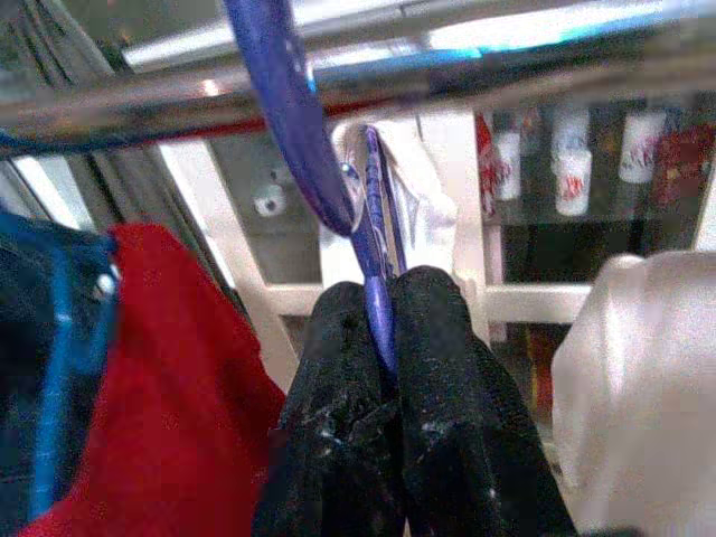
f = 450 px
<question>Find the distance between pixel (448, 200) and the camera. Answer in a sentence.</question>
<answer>The distance between the lens and pixel (448, 200) is 15.0 centimetres.</answer>
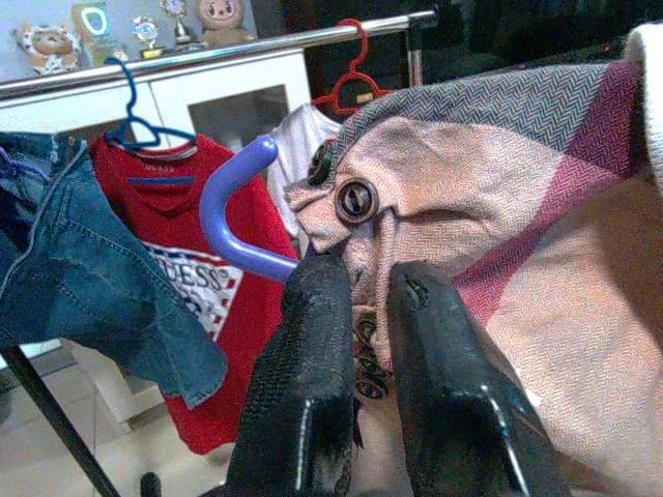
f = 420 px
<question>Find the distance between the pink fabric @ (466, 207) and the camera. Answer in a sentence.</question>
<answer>The distance between the lens and the pink fabric @ (466, 207) is 9.2 centimetres.</answer>
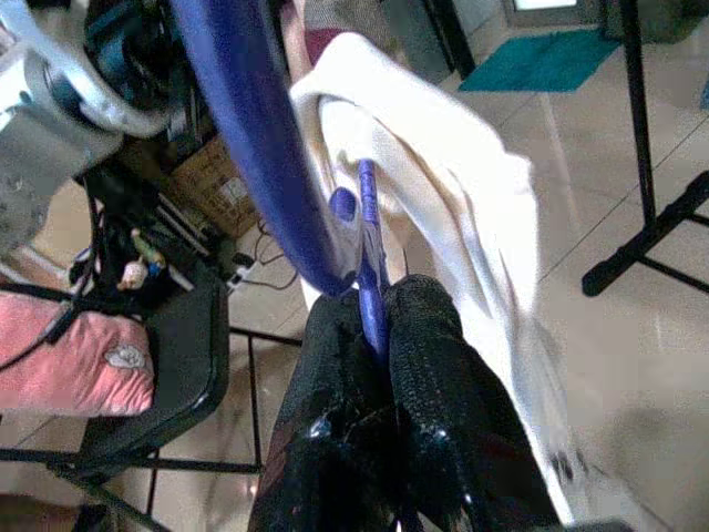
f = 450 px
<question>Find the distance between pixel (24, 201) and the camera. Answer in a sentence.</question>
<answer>The distance between the lens and pixel (24, 201) is 24.7 centimetres.</answer>
